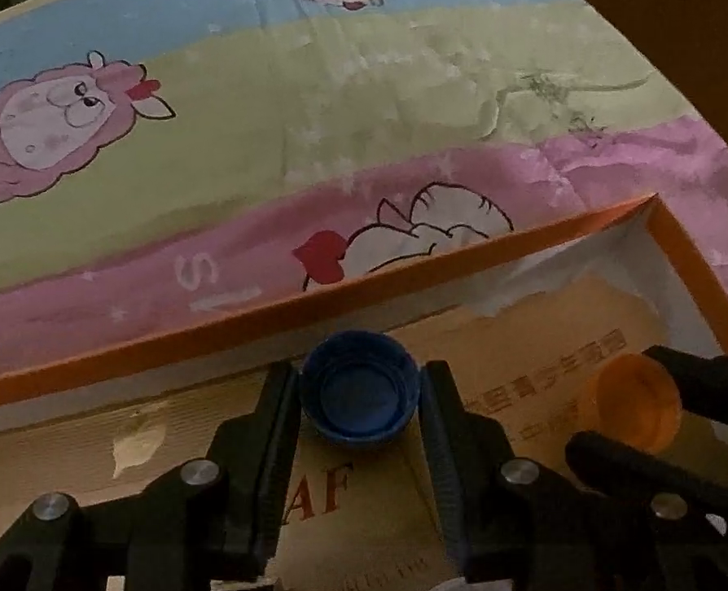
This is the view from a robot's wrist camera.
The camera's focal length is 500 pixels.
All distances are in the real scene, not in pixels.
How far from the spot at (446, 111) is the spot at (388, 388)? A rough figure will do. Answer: 14 cm
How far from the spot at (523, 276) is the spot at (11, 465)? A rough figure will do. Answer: 18 cm
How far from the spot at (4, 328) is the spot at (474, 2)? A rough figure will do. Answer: 31 cm
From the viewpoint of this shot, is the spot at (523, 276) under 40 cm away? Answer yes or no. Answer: Yes
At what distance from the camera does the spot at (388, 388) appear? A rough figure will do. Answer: 13 cm
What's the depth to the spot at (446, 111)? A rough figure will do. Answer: 22 cm
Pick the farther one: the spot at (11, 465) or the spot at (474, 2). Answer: The spot at (474, 2)
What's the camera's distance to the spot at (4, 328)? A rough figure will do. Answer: 15 cm
